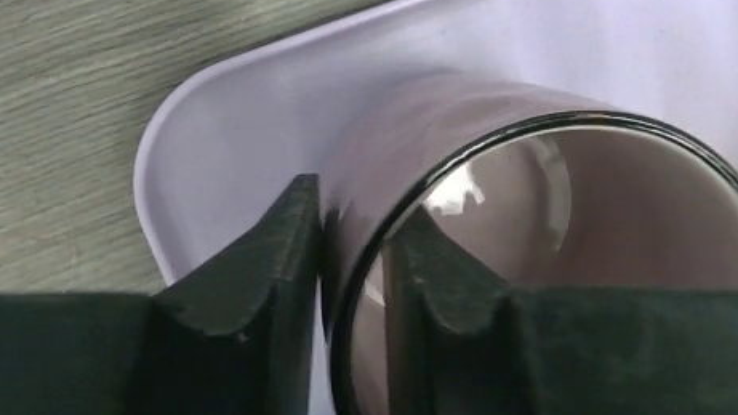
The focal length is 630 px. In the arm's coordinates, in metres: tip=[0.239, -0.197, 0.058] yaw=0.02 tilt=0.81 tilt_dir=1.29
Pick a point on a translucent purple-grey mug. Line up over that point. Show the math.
Translucent purple-grey mug: pixel (565, 189)
Going straight down, the gripper lands at: (308, 160)
Gap right in the picture ≈ 0.075 m
Gap up in the picture ≈ -0.008 m
Picture right, in the arm's axes = (cos(yaw), sin(yaw)) = (cos(0.02), sin(0.02)) = (1.000, 0.020)
Picture up, in the arm's axes = (-sin(yaw), cos(yaw)) = (-0.020, 1.000)
Move = gap right · picture right + gap up · picture up = 0.075 · (1.000, 0.020) + (-0.008) · (-0.020, 1.000) = (0.075, -0.007) m
Goal = tip + move = (0.239, -0.197) + (0.075, -0.007) = (0.314, -0.204) m
Distance to move = √(0.075² + (-0.007)²) = 0.075 m
Lined up to begin with (within 0.02 m)? 0.075 ≥ 0.02, so no
